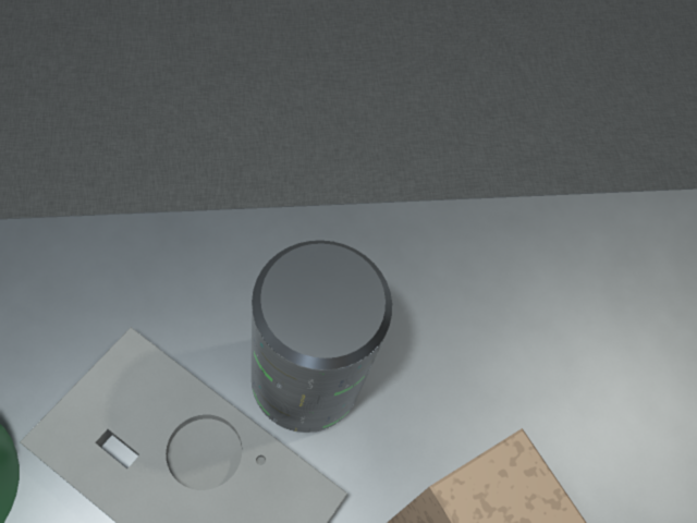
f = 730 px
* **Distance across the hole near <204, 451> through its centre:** 4.2 cm
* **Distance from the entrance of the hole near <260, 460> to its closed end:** 0.5 cm
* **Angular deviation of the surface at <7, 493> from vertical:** 0°
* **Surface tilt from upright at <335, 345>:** 90°
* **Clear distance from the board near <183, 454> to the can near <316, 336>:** 0.9 cm
